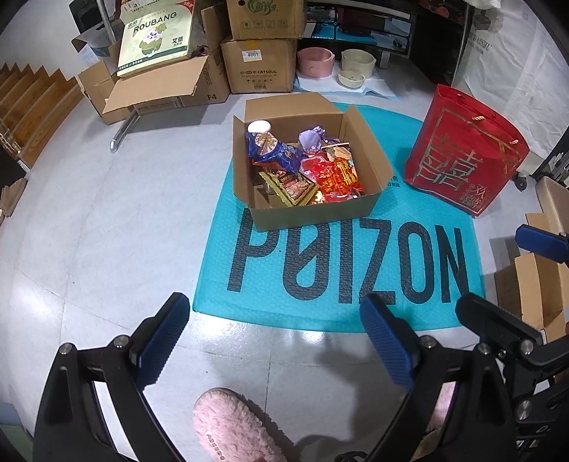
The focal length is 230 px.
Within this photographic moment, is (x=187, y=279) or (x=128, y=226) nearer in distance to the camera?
(x=187, y=279)

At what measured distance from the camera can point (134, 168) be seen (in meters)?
0.547

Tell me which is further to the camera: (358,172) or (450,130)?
(358,172)

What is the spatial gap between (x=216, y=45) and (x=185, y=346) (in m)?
0.775

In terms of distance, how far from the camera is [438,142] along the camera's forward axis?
0.335 m

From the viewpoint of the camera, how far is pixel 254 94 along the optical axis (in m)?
0.656

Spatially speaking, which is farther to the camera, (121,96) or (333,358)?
(121,96)

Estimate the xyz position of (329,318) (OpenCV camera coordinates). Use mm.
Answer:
(77, 147, 356)

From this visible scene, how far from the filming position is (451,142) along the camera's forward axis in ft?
1.046

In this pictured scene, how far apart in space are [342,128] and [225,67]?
42.0 centimetres

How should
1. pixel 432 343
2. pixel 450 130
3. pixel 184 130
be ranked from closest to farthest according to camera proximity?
1. pixel 432 343
2. pixel 450 130
3. pixel 184 130

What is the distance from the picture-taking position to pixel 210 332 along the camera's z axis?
1.162ft

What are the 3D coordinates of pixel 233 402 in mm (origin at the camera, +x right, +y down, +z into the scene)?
(-77, 268, 270)

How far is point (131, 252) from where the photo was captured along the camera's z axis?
429 mm

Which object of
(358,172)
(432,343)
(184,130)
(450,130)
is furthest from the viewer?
(184,130)

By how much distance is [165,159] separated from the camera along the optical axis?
548 mm

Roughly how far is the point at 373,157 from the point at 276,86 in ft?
1.510

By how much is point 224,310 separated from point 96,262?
38.4cm

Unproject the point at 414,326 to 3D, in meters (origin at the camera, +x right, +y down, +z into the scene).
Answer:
(0.238, 0.173, 0.335)

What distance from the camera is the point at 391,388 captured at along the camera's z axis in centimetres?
29.3

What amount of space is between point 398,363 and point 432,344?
1.6 cm

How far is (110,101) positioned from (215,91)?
0.366 meters

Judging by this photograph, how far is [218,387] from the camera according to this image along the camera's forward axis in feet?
1.017
